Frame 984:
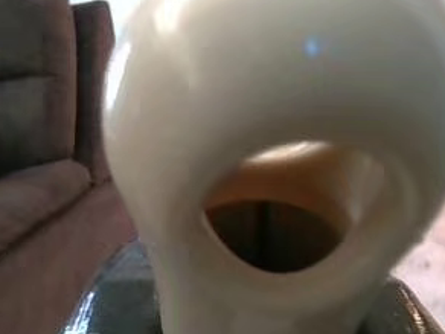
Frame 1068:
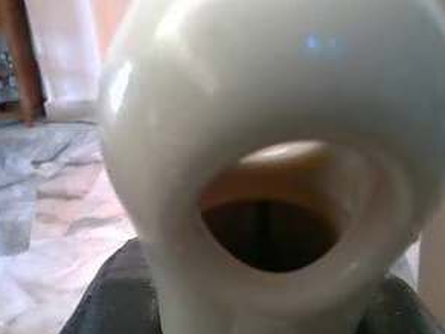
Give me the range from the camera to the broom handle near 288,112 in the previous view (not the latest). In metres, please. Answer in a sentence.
The depth is 0.072 m.
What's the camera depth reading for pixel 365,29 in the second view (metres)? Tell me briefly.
About 0.071 m.
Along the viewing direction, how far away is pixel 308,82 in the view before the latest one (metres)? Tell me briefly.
Around 0.071 m.
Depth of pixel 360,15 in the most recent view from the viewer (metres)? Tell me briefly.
Close to 0.071 m.
